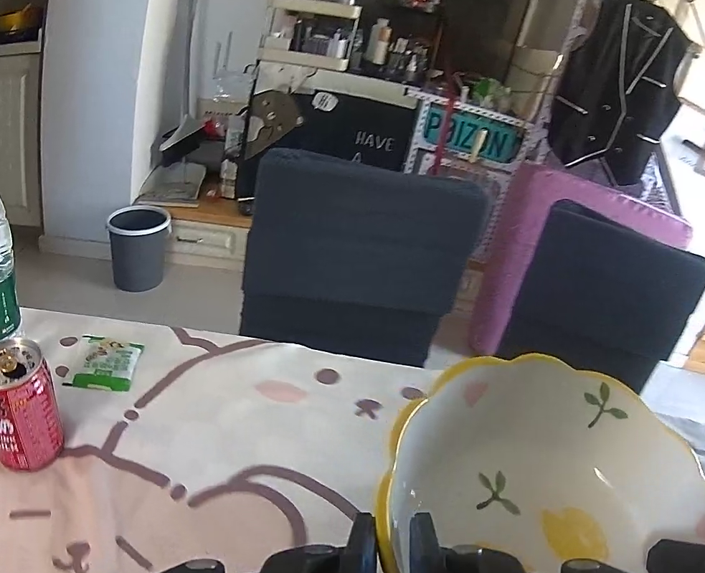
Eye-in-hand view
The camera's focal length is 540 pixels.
[INFO] point column 135, row 234 depth from viewpoint (meters): 1.82
[INFO] the red can near column 19, row 404 distance from the green packet near column 104, row 363 (meters): 0.15
[INFO] depth of the red can near column 19, row 404 (meters): 0.33
[INFO] farther from lens, point column 257, row 151 or the green packet near column 104, row 363: point column 257, row 151
